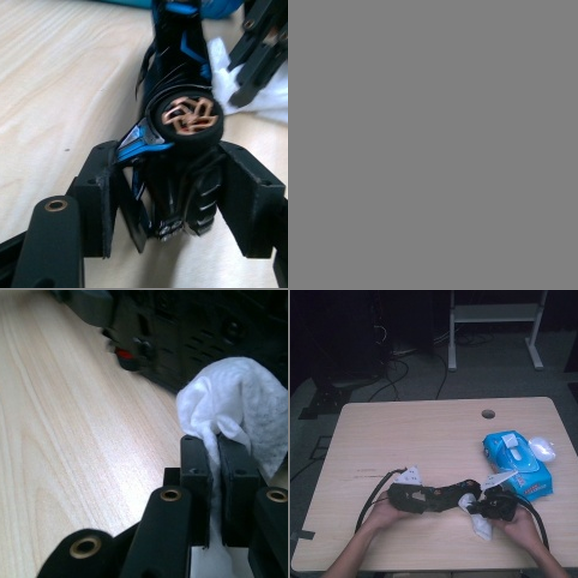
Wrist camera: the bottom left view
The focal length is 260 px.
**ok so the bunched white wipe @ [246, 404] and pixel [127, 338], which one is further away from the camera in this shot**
pixel [127, 338]

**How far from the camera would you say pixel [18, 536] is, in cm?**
~13.6 cm

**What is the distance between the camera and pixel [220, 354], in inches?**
~3.2 in

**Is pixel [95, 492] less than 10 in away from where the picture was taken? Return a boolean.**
true

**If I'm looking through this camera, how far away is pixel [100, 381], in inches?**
~6.5 in

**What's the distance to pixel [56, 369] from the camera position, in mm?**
~186 mm

